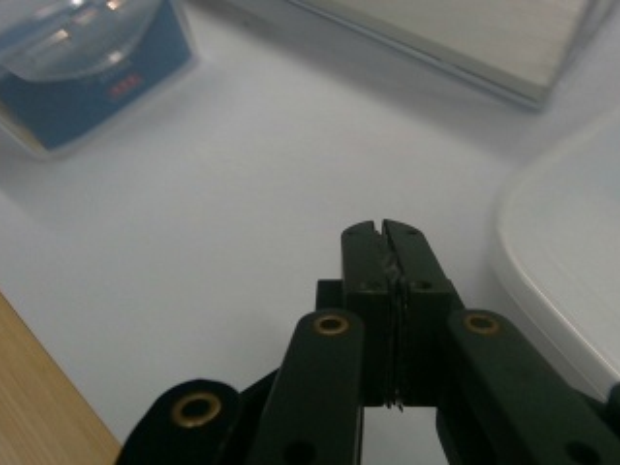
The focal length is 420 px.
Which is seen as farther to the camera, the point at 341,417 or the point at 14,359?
the point at 14,359

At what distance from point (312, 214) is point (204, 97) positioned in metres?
0.109

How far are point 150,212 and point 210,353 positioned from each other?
0.083 meters

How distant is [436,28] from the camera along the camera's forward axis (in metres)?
0.239

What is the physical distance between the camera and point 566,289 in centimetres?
16.8

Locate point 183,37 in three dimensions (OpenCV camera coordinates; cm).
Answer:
(-7.3, -11.3, 25.0)

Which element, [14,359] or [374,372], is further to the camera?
[14,359]

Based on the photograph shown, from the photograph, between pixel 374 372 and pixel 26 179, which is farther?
pixel 26 179

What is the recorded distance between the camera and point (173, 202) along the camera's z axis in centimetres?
22.0

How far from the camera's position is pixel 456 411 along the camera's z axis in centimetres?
6.9

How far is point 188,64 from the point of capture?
26.7 cm

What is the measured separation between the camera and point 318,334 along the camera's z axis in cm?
7.1

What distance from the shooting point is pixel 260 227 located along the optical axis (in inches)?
8.09

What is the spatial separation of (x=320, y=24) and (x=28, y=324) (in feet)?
0.779

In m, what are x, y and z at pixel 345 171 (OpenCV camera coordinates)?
(0.019, -0.031, 0.215)

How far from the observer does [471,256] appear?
0.182 metres

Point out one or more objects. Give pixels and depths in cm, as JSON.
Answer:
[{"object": "lidded container", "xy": [68, 66], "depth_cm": 21.2}]

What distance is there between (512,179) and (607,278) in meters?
0.061
